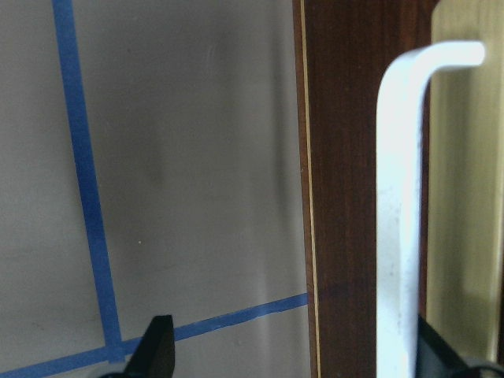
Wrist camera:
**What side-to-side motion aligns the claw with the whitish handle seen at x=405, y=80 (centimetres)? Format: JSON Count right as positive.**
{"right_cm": 3.7}

